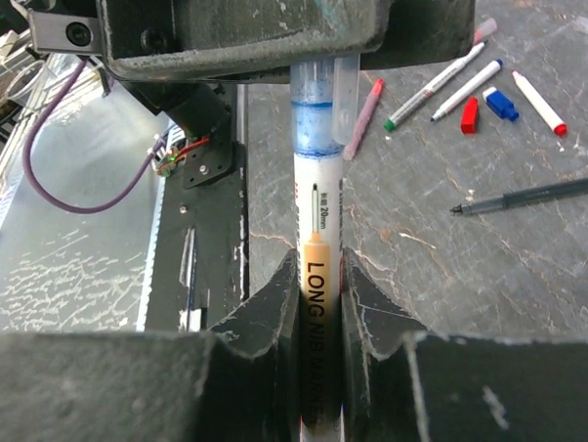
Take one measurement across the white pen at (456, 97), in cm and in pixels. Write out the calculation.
Actual size ≈ 8.5 cm
Edges: (430, 120), (501, 61)
Apparent size = √((501 − 430)² + (120 − 61)²) = 92 px
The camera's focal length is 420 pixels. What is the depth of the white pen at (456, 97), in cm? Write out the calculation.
Depth = focal length × actual size ÷ apparent size = 420 × 8.5 ÷ 92 = 38.8 cm
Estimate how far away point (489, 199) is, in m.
0.323
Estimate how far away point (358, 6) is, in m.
0.065
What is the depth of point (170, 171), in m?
0.538
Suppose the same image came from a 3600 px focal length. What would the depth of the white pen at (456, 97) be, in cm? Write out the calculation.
Depth = focal length × actual size ÷ apparent size = 3600 × 8.5 ÷ 92 = 332.6 cm
